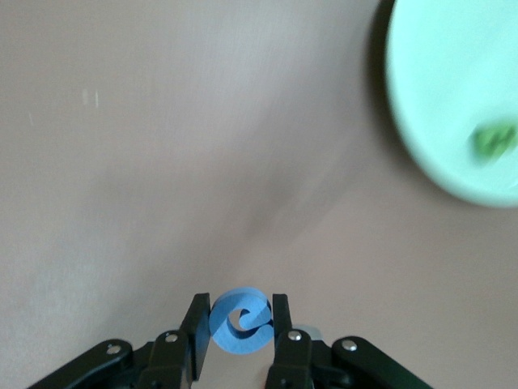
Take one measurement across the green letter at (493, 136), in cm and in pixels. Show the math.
Actual span ~ 2.5 cm
Opposite edges: (489, 123), (500, 156)
Span in pixels = sqrt((500 - 489)**2 + (156 - 123)**2) = 35 px
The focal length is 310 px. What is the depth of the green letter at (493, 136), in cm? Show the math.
Depth = focal length * actual span / span in pixels = 310 * 2.5 / 35 = 22.1 cm
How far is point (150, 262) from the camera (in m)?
0.217
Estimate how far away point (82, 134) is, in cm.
19.6
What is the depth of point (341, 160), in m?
0.221
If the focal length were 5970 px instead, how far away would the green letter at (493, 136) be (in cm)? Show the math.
Depth = focal length * actual span / span in pixels = 5970 * 2.5 / 35 = 426.4 cm
